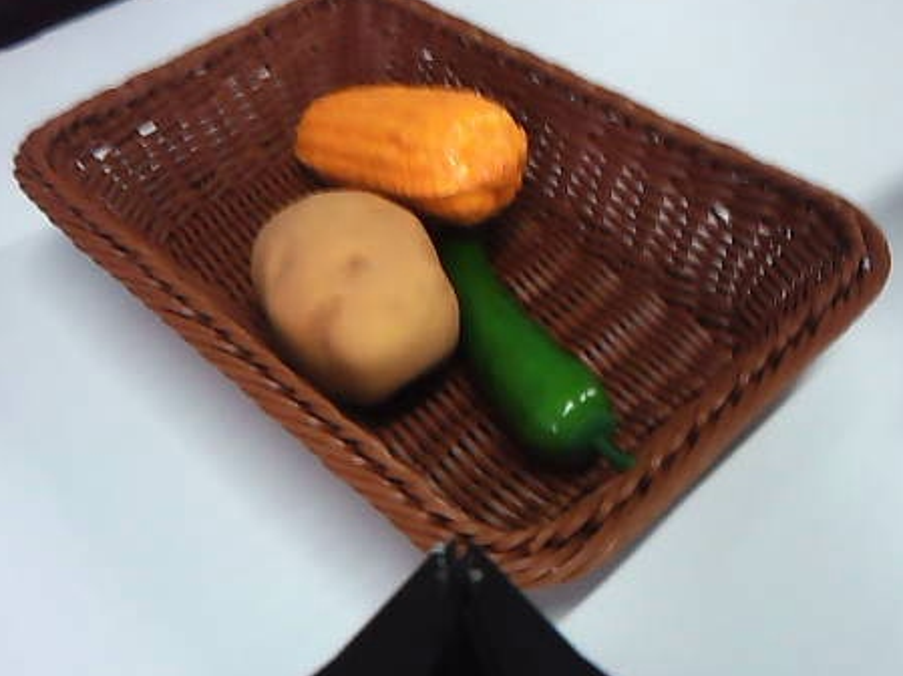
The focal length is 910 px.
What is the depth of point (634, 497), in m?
0.26
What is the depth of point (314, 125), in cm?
39.1
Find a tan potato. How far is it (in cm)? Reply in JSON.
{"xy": [356, 292], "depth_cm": 29.1}
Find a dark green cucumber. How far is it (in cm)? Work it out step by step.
Position in the image: (521, 353)
Opposite edges: (485, 392), (550, 335)
Span in pixels = sqrt((550 - 485)^2 + (392 - 335)^2) = 86 px
Actual span: about 3.0 cm
Depth = focal length * actual span / span in pixels = 910 * 3.0 / 86 = 31.7 cm
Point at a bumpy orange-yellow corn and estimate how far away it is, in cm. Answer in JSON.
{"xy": [413, 147], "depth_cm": 33.3}
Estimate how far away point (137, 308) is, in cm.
40.1
